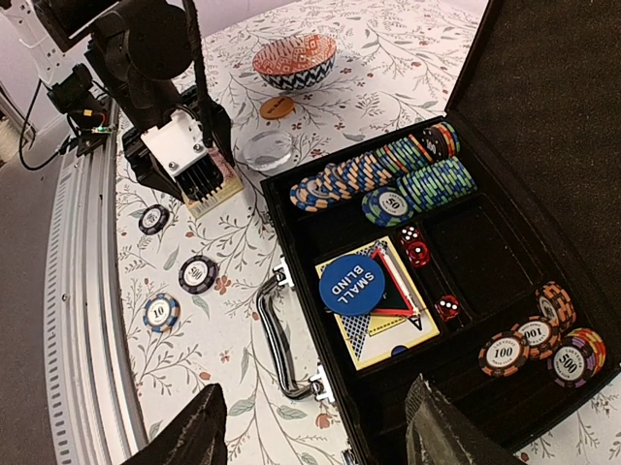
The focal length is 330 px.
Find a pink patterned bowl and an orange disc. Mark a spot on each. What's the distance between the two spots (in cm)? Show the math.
Pink patterned bowl: pixel (295, 59), depth ~ 45.4 cm
Orange disc: pixel (277, 106), depth ~ 42.7 cm
Offset across the image ~ 9.2 cm
Depth offset = 45.4 - 42.7 = 2.7 cm
Total distance = sqrt(offset across the image**2 + depth offset**2) = sqrt(9.2**2 + 2.7**2) = 9.6 cm
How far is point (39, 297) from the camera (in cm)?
34.3
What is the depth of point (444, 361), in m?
0.22
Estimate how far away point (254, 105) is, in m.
0.45
